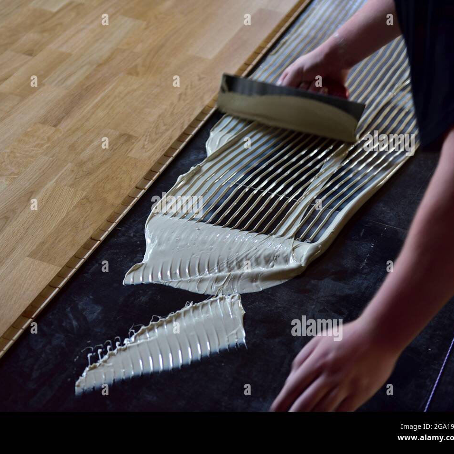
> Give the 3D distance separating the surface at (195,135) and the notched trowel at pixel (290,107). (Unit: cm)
About 18.4 cm
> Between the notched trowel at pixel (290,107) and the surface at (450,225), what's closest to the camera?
The surface at (450,225)
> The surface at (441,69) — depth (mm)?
About 1259 mm
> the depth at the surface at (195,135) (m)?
About 1.968 m
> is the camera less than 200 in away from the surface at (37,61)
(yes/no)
Yes
